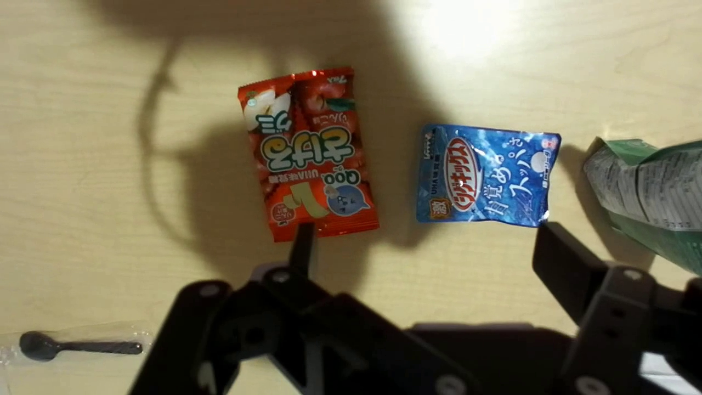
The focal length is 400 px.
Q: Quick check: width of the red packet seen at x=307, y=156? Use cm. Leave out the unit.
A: 9.4
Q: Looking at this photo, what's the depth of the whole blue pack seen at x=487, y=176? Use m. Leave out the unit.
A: 0.354
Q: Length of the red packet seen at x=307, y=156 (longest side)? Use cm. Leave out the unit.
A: 14.5
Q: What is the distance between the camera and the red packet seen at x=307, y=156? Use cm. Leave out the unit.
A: 34.5
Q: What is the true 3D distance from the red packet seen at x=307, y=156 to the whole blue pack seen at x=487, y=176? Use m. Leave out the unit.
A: 0.158
